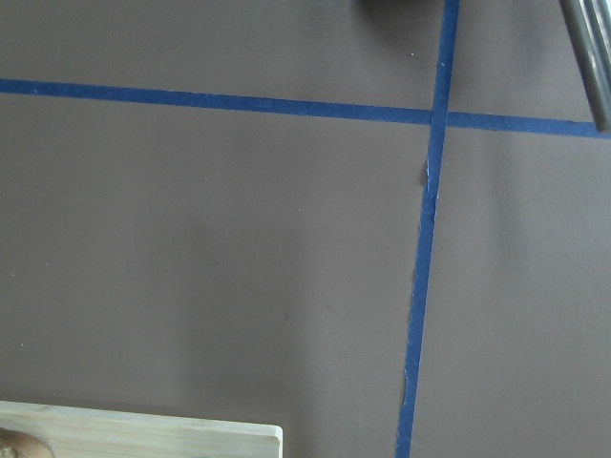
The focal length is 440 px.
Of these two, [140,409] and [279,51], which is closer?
[279,51]

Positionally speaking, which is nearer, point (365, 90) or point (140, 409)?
point (365, 90)

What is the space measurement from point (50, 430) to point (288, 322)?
0.190 meters

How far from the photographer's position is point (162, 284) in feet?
1.063

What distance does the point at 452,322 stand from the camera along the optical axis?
31.3cm

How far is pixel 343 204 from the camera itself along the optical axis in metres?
0.313

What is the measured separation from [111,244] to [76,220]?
0.031 m

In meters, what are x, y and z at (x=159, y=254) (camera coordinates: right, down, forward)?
(-0.107, 0.020, 0.323)

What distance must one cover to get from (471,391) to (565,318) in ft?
0.275

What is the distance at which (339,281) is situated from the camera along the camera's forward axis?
12.43 inches

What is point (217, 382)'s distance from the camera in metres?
0.325

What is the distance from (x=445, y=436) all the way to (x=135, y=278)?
25.3 centimetres

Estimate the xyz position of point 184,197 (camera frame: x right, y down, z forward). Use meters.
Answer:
(-0.088, -0.021, 0.319)

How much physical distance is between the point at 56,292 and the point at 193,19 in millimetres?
223

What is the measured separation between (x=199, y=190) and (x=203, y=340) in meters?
0.110

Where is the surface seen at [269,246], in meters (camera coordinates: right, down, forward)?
(-0.027, 0.014, 0.318)

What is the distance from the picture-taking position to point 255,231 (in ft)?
1.042

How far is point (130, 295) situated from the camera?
1.069 feet

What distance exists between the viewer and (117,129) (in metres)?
0.319

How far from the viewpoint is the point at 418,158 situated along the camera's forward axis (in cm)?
30.8
